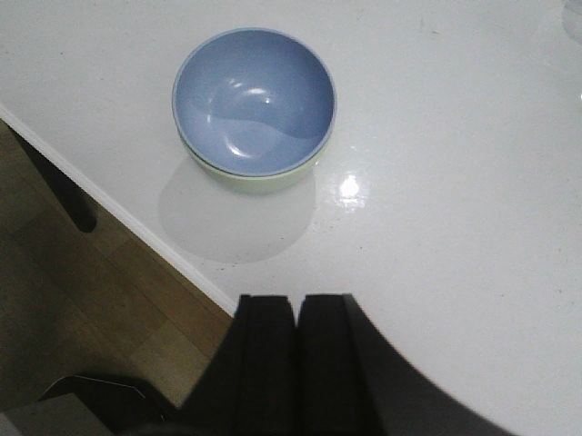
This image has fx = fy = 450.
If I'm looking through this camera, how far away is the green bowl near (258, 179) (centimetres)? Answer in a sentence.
Seen from the camera, the green bowl near (258, 179) lies at a depth of 34.5 centimetres.
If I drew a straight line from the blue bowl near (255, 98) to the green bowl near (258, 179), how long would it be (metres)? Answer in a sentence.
Measured in 3D, the distance from the blue bowl near (255, 98) to the green bowl near (258, 179) is 0.115 metres.
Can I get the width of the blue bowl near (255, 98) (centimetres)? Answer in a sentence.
The estimated width of the blue bowl near (255, 98) is 13.8 centimetres.
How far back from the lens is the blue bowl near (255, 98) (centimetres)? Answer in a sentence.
From the viewpoint of this photo, the blue bowl near (255, 98) is 42.6 centimetres away.
